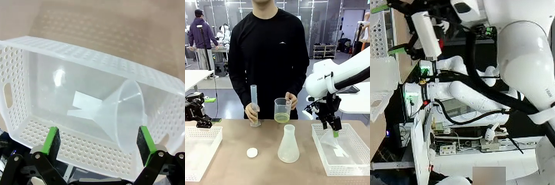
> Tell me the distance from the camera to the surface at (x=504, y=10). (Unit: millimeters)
506 millimeters
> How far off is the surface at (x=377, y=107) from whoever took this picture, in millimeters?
656 millimeters
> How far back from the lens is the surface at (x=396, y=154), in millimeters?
2557 millimeters
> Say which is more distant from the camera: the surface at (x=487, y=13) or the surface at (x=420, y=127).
the surface at (x=420, y=127)
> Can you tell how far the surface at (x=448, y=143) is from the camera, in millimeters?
5178 millimeters
